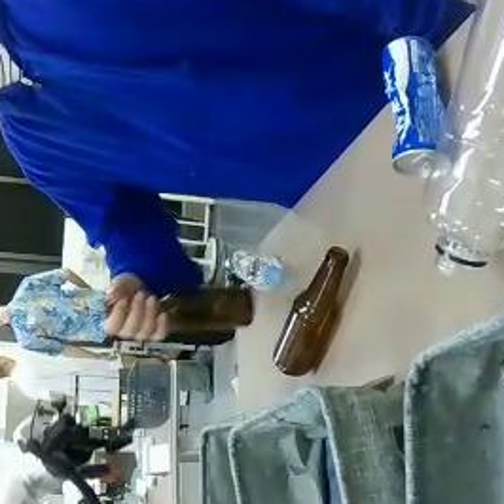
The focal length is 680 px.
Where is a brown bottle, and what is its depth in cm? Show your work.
Location: (304, 342)
Endpoints: (294, 303), (336, 320)
Span in pixels = sqrt((336 - 294)^2 + (320 - 303)^2) = 45 px
Actual span ≈ 5.5 cm
Distance from the camera = focal length * actual span / span in pixels = 680 * 5.5 / 45 = 83.1 cm
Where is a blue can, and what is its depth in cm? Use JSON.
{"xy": [410, 57], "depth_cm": 58.9}
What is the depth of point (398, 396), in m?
0.594
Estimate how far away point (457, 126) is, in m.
0.583
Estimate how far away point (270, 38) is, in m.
0.702
